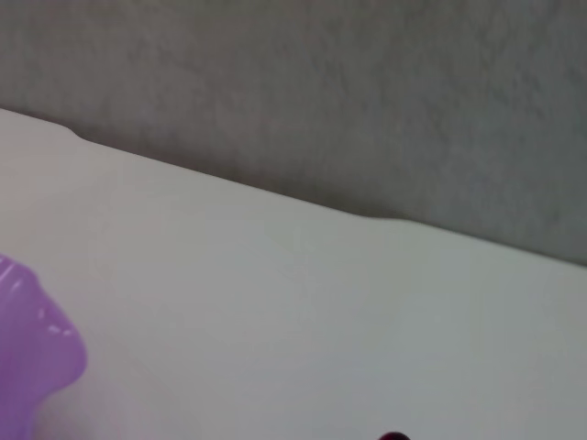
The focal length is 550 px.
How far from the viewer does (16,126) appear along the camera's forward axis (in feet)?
2.098

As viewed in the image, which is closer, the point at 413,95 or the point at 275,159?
the point at 413,95

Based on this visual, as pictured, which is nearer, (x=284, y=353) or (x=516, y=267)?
(x=284, y=353)

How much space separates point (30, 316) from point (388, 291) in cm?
25.9

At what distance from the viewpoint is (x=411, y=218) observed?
0.559 m

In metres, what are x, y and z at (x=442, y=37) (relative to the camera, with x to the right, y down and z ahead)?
(0.124, -0.161, 0.488)

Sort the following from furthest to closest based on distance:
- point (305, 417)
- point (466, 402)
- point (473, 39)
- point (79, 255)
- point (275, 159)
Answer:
point (275, 159)
point (473, 39)
point (79, 255)
point (466, 402)
point (305, 417)

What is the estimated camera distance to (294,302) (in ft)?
1.270

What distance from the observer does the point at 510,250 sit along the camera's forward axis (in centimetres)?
53.6

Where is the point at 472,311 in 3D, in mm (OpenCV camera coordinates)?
(131, 68, 421)

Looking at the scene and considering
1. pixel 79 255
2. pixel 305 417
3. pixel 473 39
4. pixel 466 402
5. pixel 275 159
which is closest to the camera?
pixel 305 417

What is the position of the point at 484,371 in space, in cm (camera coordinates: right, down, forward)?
(11.6, 9.4, 35.1)

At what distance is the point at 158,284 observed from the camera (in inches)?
14.85

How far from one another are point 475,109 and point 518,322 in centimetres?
19.3

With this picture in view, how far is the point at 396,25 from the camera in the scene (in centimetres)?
49.6

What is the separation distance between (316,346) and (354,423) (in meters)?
0.064

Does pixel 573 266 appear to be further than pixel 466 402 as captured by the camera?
Yes

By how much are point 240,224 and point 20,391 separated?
279 mm

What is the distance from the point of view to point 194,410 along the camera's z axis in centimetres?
27.5

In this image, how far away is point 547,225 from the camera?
518 millimetres

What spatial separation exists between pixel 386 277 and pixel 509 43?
224 millimetres

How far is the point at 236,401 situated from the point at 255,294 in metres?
0.110

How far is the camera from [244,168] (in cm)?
60.0
